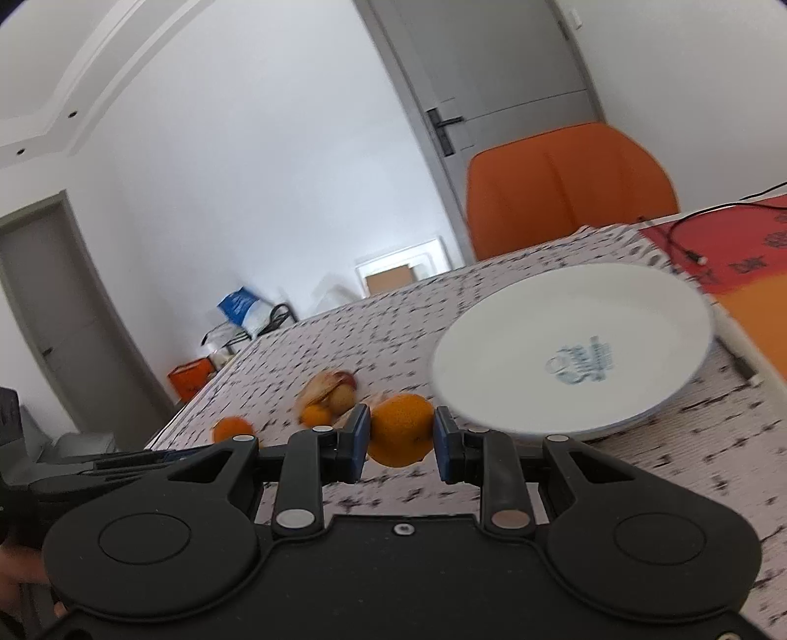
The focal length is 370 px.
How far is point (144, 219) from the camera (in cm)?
193.7
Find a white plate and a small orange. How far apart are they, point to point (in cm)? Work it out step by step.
White plate: pixel (578, 352), depth ≈ 25.8 cm
Small orange: pixel (400, 441), depth ≈ 12.5 cm
Gap in the image plane ≈ 13.5 cm
Depth gap = 25.8 - 12.5 = 13.3 cm
Straight-line distance = √(gap in the image plane² + depth gap²) = √(13.5² + 13.3²) = 19.0 cm
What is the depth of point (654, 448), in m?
0.160
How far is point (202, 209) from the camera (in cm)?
186.2
